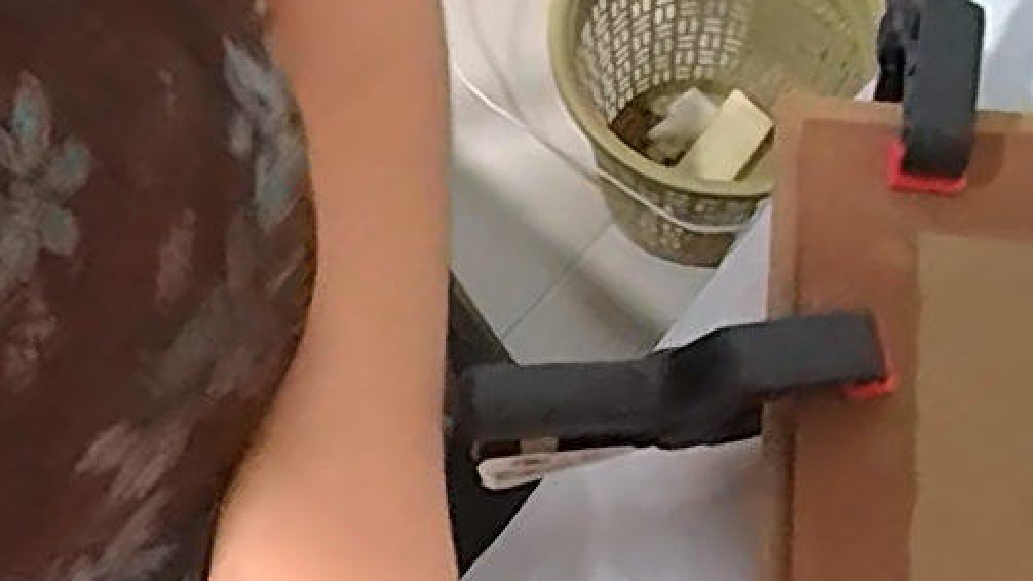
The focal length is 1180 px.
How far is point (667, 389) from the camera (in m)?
0.296
